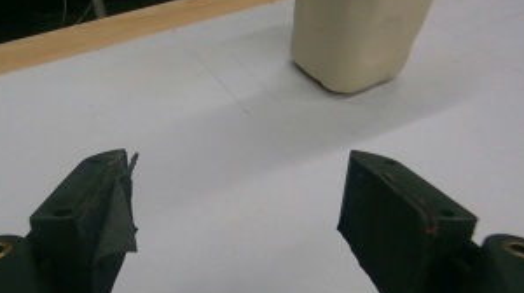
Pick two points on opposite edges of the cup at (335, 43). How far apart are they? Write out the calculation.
Physical size ≈ 9.6 cm
Edges: (290, 43), (413, 43)
Size in the image = 413 − 290 = 123 px
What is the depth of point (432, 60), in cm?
35.0
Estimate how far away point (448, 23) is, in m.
0.390
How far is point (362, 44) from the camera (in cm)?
27.4
